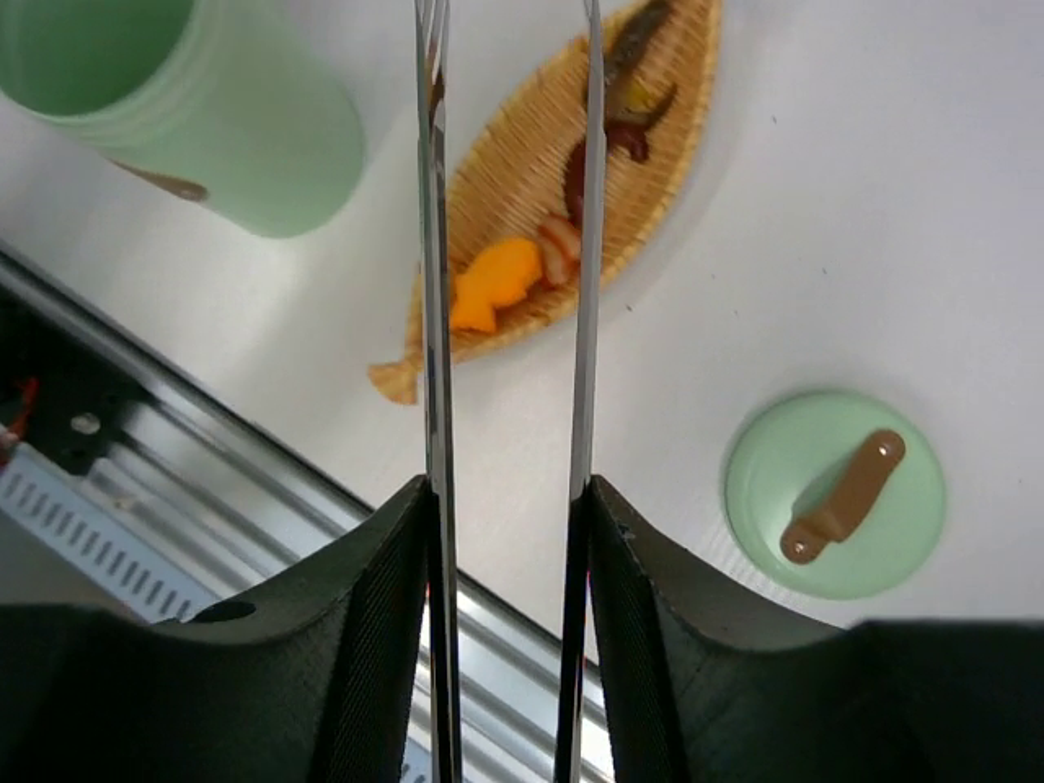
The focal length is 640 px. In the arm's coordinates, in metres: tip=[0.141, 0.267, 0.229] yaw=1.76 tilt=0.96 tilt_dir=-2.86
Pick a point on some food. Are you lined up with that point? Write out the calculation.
Food: at (506, 269)
Going straight down, the gripper lands at: (564, 464)
Offset right in the image ≈ -0.028 m
Offset up in the image ≈ 0.103 m
Image right, in the arm's axes = (cos(yaw), sin(yaw)) = (cos(1.76), sin(1.76)) = (-0.188, 0.982)
Image up, in the arm's axes = (-sin(yaw), cos(yaw)) = (-0.982, -0.188)
Move = offset right * image right + offset up * image up = -0.028 * (-0.188, 0.982) + 0.103 * (-0.982, -0.188) = (-0.096, -0.047) m
Goal = tip + move = (0.141, 0.267) + (-0.096, -0.047) = (0.045, 0.220) m
Distance to move = sqrt((-0.096)^2 + (-0.047)^2) = 0.107 m
Lined up (within 0.02 m)? 0.107 >= 0.02, so no
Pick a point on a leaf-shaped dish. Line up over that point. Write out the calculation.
Leaf-shaped dish: at (506, 186)
Going straight down, the gripper lands at: (564, 464)
Offset right in the image ≈ -0.031 m
Offset up in the image ≈ 0.157 m
Image right, in the arm's axes = (cos(yaw), sin(yaw)) = (cos(1.76), sin(1.76)) = (-0.188, 0.982)
Image up, in the arm's axes = (-sin(yaw), cos(yaw)) = (-0.982, -0.188)
Move = offset right * image right + offset up * image up = -0.031 * (-0.188, 0.982) + 0.157 * (-0.982, -0.188) = (-0.148, -0.060) m
Goal = tip + move = (0.141, 0.267) + (-0.148, -0.060) = (-0.007, 0.207) m
Distance to move = sqrt((-0.148)^2 + (-0.060)^2) = 0.160 m
Lined up before the move (within 0.02 m)? 0.160 >= 0.02, so no
